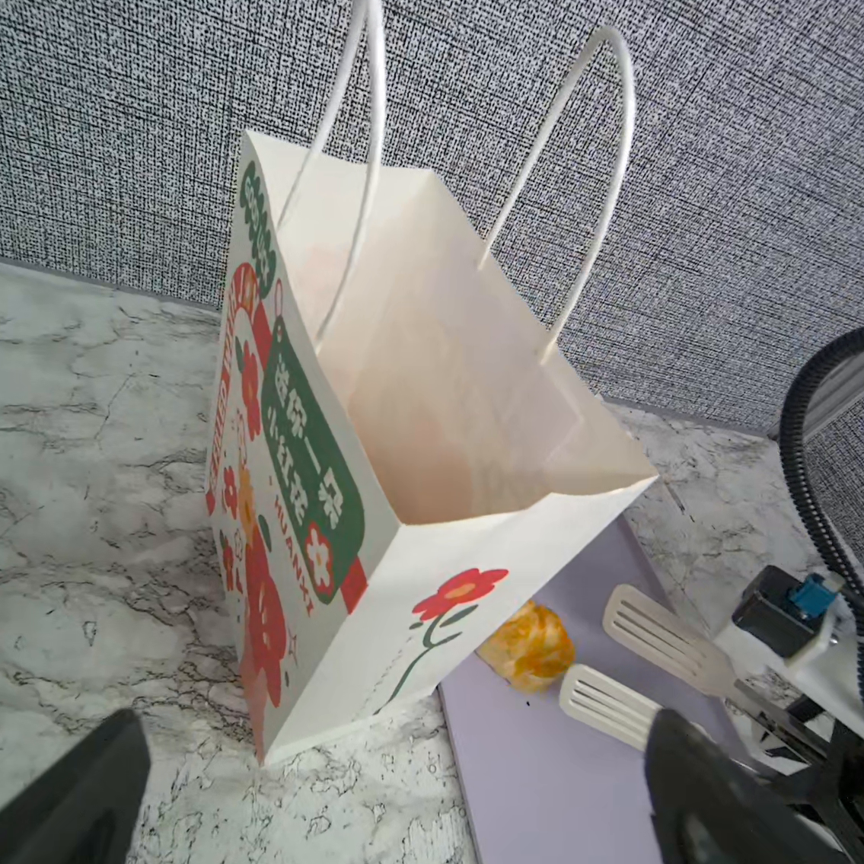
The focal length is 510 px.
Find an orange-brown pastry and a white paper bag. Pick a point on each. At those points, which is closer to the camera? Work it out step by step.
Orange-brown pastry: at (529, 652), depth: about 37.9 cm
White paper bag: at (351, 579), depth: about 16.0 cm
Comparison: 16.0 < 37.9
Closer to the camera: white paper bag
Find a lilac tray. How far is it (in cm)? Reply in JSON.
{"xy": [554, 785], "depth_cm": 36.2}
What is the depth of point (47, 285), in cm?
49.5
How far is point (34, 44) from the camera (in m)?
0.415
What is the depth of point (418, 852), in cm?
31.3
